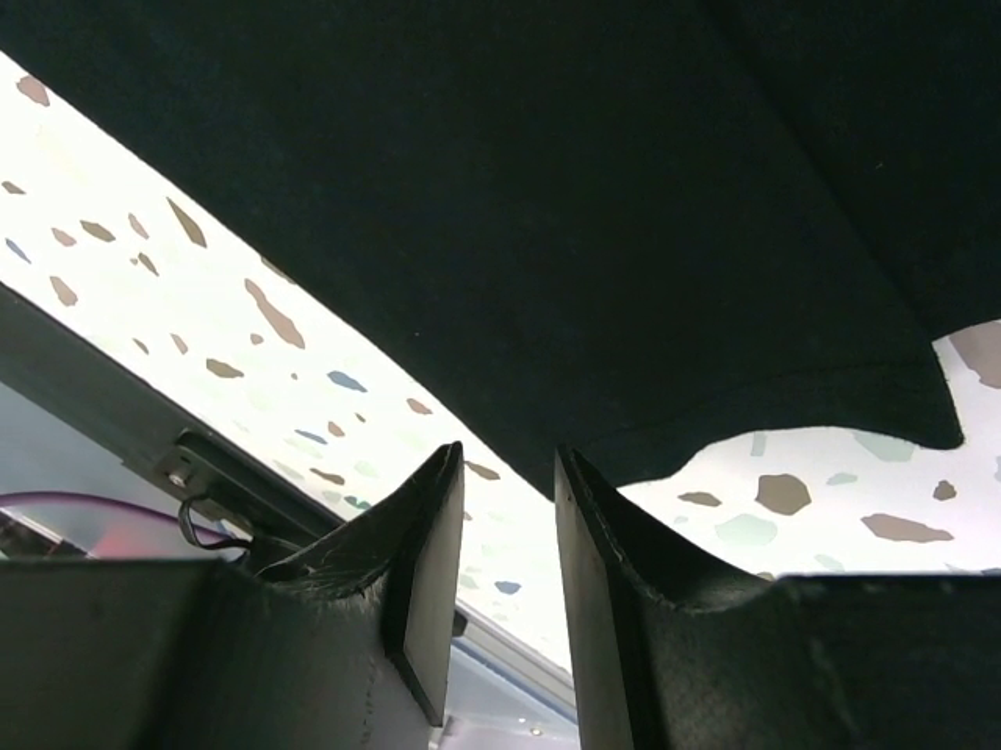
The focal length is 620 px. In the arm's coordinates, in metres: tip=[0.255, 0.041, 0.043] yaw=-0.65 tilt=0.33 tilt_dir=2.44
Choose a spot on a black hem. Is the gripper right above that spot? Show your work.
Black hem: at (782, 399)
Spot straight below the gripper: (544, 369)
Error right in the image ≈ 0.060 m
Error up in the image ≈ 0.010 m (measured parallel to the ground, though from here the point appears below the landing spot)
Image right, in the arm's axes = (cos(yaw), sin(yaw)) = (cos(-0.65), sin(-0.65)) = (0.796, -0.605)
Image up, in the arm's axes = (-sin(yaw), cos(yaw)) = (0.605, 0.796)
Move = error right × image right + error up × image up = 0.060 × (0.796, -0.605) + 0.010 × (0.605, 0.796) = (0.054, -0.028) m
Goal = tip + move = (0.255, 0.041) + (0.054, -0.028) = (0.309, 0.013) m
Length of the move = √(0.054² + (-0.028)²) = 0.061 m
Lined up (within 0.02 m)? 0.061 ≥ 0.02, so no
